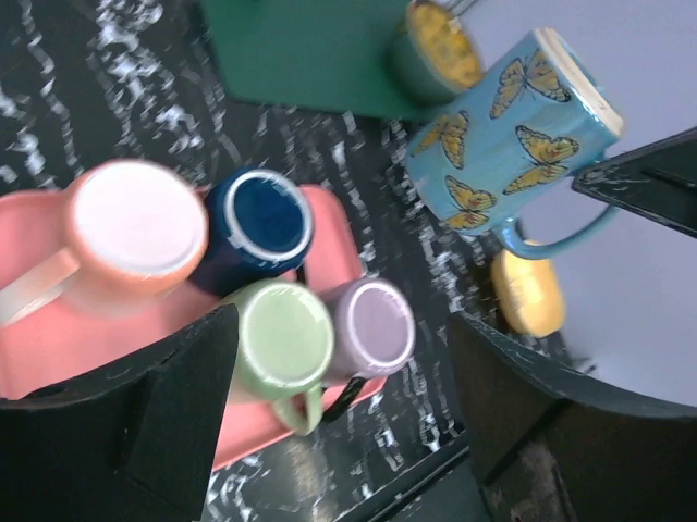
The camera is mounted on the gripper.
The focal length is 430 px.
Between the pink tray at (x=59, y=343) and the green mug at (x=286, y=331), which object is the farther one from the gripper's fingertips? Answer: The pink tray
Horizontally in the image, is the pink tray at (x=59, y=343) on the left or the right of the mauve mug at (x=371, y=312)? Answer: Left
